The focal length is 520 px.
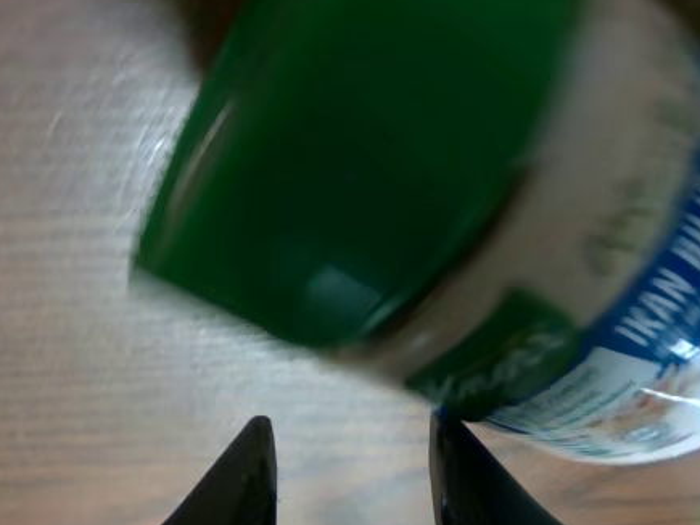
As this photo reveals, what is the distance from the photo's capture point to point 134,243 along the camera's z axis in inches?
4.77

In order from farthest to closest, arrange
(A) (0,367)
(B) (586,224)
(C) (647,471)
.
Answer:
(C) (647,471), (A) (0,367), (B) (586,224)

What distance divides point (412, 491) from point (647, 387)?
0.480ft

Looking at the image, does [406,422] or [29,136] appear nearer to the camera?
[29,136]

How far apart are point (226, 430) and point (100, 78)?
4.40 inches

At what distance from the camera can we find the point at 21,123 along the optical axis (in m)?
0.101

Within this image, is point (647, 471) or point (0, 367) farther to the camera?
point (647, 471)

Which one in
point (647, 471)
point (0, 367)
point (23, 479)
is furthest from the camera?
point (647, 471)

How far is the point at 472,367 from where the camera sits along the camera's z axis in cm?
7.6

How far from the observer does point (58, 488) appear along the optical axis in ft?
0.568

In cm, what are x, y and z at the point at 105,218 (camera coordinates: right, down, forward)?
(-5.5, -1.0, 11.6)

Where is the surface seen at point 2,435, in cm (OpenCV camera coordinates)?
(-10.5, 5.2, 15.4)

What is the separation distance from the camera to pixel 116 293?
129 millimetres

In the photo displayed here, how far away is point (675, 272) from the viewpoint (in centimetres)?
7.1

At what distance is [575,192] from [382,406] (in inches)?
4.54

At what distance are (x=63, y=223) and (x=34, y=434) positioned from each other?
80mm

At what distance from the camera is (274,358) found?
0.488ft

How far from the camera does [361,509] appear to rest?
205mm

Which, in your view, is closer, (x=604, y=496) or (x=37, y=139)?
(x=37, y=139)

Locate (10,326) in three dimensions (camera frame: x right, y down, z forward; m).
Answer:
(-0.087, 0.016, 0.130)

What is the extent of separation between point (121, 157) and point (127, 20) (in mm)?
28

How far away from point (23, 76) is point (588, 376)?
0.361 feet

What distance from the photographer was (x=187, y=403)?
0.512ft
